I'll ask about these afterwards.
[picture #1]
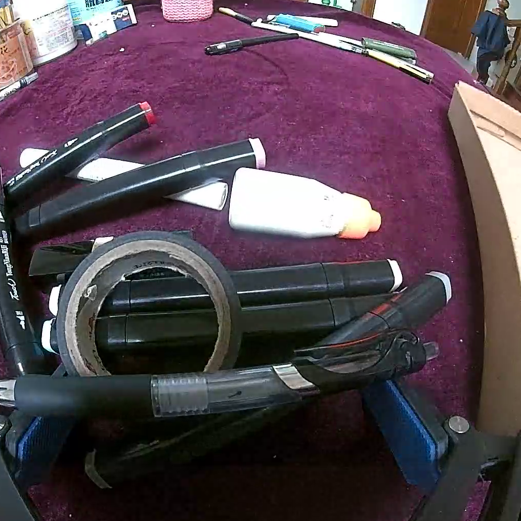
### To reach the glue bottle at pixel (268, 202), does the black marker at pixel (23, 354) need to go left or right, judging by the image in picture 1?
Right.

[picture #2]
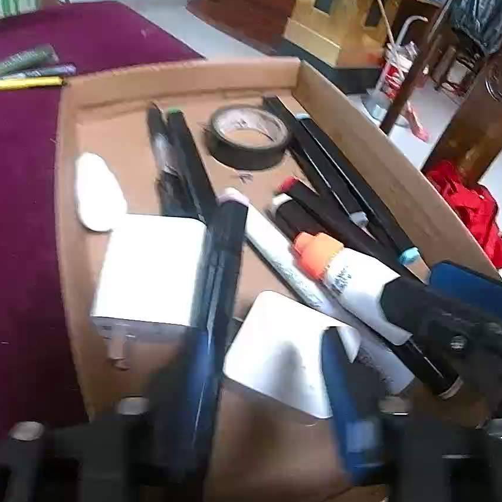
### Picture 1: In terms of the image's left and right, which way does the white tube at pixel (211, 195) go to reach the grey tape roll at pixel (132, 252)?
Left.

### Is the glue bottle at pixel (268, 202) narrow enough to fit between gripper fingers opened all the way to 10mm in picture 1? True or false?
False.

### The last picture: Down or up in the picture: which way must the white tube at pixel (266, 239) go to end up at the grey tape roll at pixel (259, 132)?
Up.

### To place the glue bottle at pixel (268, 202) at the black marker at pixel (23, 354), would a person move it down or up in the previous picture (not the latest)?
Down.

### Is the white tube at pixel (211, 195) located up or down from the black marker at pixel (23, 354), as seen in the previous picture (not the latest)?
Up.

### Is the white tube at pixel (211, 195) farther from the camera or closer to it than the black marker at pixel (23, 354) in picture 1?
Farther.

